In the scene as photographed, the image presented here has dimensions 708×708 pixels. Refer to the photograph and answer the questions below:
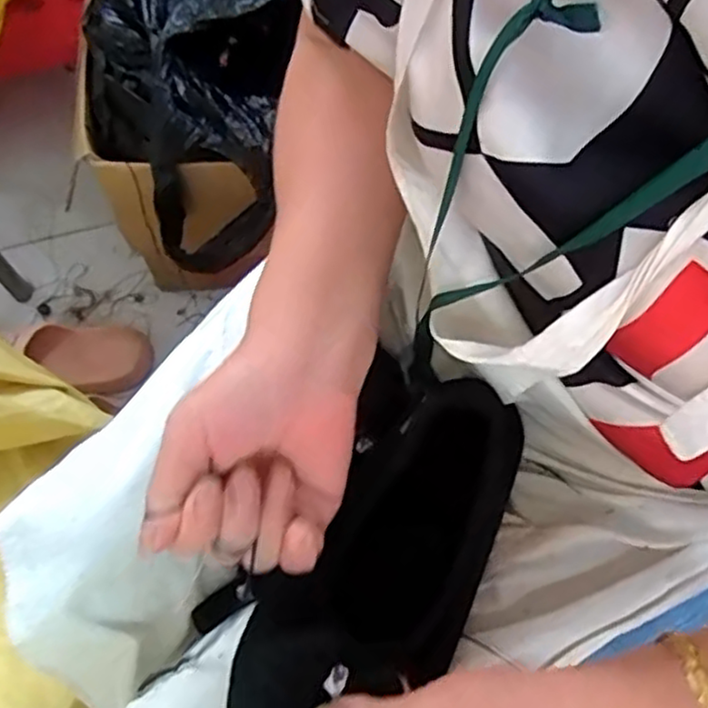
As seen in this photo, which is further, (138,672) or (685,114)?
(138,672)

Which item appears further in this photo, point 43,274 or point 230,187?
point 43,274

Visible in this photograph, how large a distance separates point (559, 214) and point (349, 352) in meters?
0.127

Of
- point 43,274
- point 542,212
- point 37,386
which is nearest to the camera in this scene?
point 542,212

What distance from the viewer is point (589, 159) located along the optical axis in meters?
0.234

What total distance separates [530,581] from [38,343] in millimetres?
744

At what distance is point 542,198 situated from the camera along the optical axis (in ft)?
0.813

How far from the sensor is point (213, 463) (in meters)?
0.312

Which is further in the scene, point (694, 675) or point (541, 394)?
point (541, 394)

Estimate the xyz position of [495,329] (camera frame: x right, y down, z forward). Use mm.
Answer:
(68, -12, 340)

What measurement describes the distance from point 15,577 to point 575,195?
375mm

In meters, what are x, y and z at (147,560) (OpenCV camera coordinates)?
(-0.121, 0.121, 0.405)

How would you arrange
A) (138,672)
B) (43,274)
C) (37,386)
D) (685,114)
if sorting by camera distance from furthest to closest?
(43,274) > (37,386) > (138,672) > (685,114)

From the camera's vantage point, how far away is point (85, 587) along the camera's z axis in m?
0.398

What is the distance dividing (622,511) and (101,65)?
687mm

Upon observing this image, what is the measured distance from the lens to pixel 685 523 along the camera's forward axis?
0.384m

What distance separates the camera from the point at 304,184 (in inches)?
14.13

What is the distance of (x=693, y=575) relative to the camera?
39.2 centimetres

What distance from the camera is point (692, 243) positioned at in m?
0.217

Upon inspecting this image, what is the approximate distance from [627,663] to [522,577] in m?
0.102

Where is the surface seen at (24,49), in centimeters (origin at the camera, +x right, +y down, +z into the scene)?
(-47.1, -43.5, 99.2)

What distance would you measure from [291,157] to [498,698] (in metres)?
0.274

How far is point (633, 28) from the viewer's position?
0.730ft
